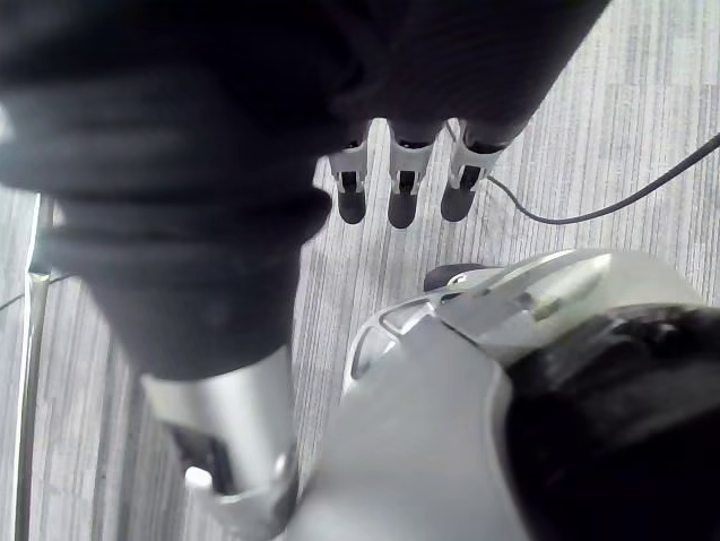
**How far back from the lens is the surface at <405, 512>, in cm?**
7.8

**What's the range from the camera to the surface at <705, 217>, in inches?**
19.6

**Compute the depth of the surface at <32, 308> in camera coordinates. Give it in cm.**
56.8

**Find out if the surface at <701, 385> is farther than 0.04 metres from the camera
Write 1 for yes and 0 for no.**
1

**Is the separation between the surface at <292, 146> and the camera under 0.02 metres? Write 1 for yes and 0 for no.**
0

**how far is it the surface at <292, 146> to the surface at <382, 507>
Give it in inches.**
3.3

